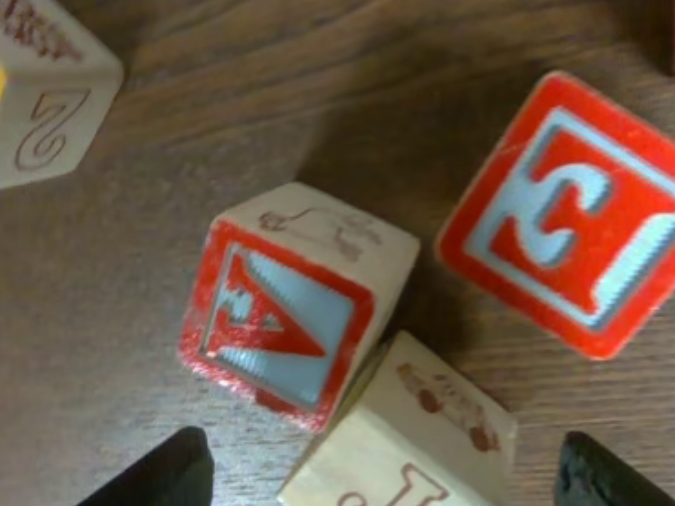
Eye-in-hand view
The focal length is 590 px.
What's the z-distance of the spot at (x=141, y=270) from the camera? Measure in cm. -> roughly 14.2 cm
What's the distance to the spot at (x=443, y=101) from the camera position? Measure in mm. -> roughly 107 mm
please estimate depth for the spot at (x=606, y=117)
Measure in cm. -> roughly 7.0 cm
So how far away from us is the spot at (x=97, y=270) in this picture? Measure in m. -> roughly 0.146 m
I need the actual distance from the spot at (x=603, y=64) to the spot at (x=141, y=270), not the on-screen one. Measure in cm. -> roughly 10.8 cm
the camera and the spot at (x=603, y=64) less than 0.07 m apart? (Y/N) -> N
